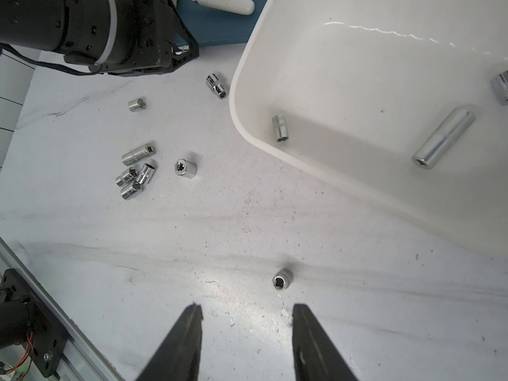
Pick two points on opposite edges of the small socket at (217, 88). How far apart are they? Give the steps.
True size ≈ 3.3 cm
Edges: (207, 76), (225, 96)
Size in the image = √((225 − 207)² + (96 − 76)²) = 27 px
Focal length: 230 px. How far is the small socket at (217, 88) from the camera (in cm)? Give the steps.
Distance = focal length × true size / size in the image = 230 × 3.3 / 27 = 28.1 cm
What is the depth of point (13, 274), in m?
0.40
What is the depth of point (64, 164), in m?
0.41
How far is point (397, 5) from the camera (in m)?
0.20
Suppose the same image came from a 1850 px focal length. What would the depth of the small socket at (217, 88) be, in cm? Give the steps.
Distance = focal length × true size / size in the image = 1850 × 3.3 / 27 = 226.1 cm
